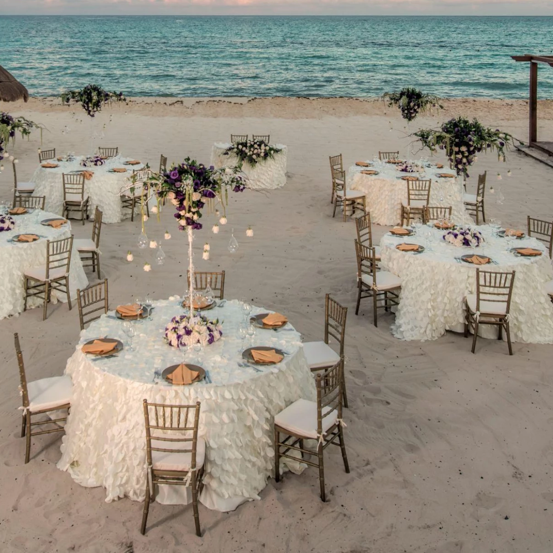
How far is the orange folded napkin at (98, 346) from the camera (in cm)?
657.8
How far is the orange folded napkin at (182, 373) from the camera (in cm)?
605.1
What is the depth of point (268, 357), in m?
6.34
